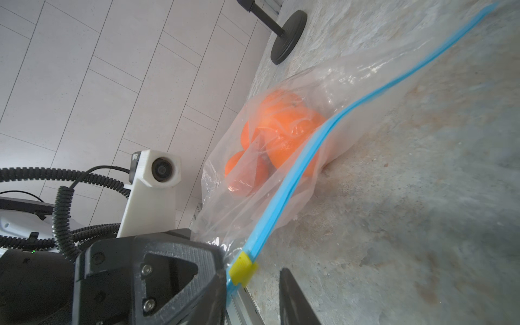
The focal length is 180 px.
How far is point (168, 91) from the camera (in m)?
0.607
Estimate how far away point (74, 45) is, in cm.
50.1
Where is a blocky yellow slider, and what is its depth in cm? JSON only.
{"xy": [242, 270], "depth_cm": 9.0}
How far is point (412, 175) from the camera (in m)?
0.152
